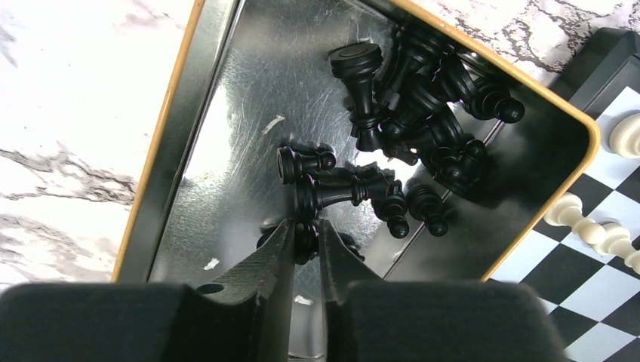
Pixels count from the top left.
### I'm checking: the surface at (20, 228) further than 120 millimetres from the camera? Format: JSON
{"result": true}

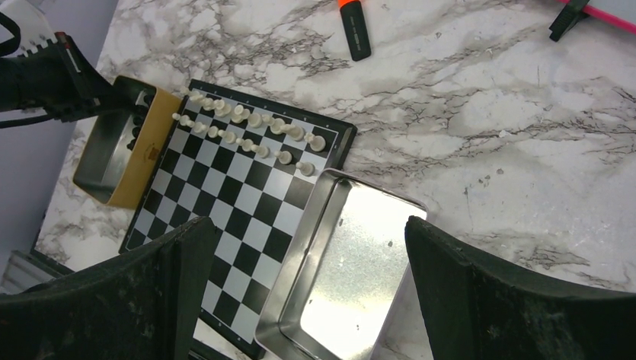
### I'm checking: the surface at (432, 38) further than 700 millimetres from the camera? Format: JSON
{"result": false}

